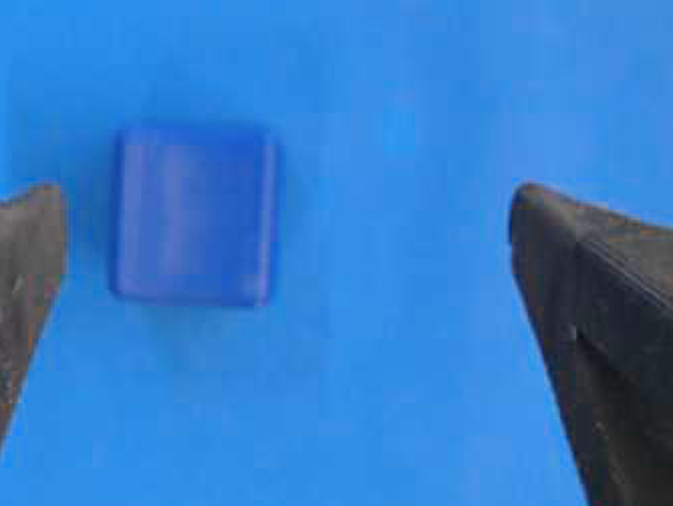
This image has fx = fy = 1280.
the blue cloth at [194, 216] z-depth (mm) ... 299
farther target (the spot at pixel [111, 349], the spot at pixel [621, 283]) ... spot at pixel [111, 349]
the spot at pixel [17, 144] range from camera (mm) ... 334
